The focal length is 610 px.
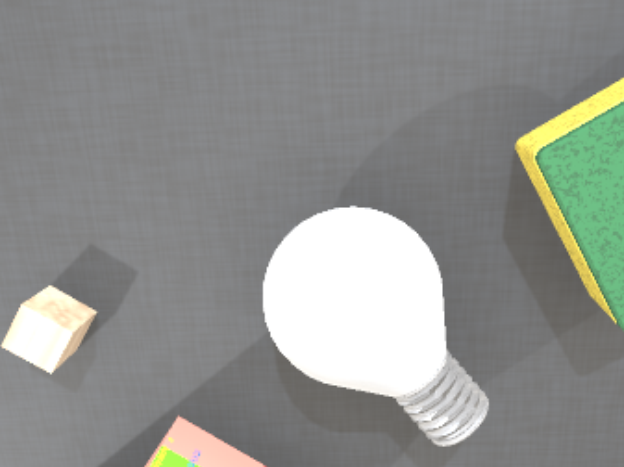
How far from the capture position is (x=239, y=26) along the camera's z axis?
0.698ft

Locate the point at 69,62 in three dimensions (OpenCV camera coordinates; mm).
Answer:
(-82, -58, 222)

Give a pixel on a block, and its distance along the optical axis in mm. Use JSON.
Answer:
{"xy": [49, 328], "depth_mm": 227}

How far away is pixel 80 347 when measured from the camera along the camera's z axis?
251 millimetres

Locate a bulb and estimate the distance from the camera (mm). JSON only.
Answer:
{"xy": [371, 317], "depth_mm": 172}

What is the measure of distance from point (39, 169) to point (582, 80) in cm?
19.5

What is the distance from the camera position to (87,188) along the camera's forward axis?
0.233m

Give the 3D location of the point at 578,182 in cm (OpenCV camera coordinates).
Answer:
(8.0, -1.5, 17.8)

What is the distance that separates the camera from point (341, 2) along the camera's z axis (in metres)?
0.207

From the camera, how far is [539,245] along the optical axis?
22.0cm

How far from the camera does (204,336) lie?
0.800 ft

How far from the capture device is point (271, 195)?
0.742ft

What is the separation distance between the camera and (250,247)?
0.762 ft
